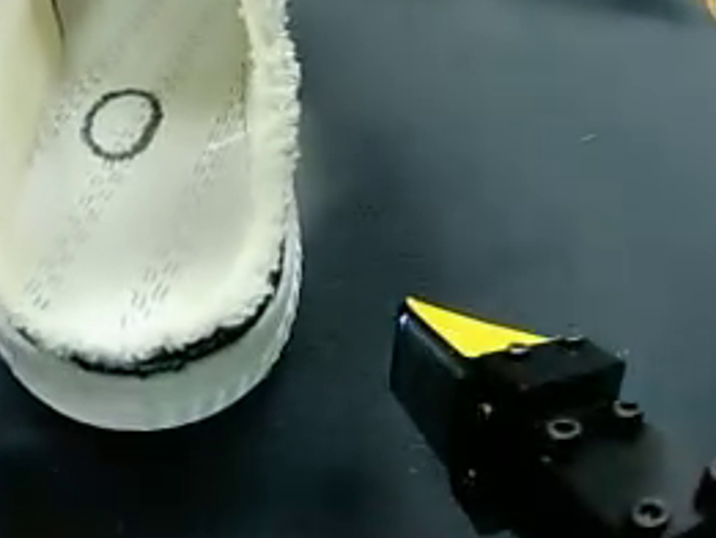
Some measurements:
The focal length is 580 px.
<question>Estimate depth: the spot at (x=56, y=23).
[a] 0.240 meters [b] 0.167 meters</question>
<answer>[b] 0.167 meters</answer>
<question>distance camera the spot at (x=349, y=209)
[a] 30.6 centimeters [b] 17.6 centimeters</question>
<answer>[b] 17.6 centimeters</answer>
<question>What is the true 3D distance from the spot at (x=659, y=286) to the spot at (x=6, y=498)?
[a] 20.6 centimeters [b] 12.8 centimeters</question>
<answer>[a] 20.6 centimeters</answer>
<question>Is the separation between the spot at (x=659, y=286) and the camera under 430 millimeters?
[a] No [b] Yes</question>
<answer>[b] Yes</answer>
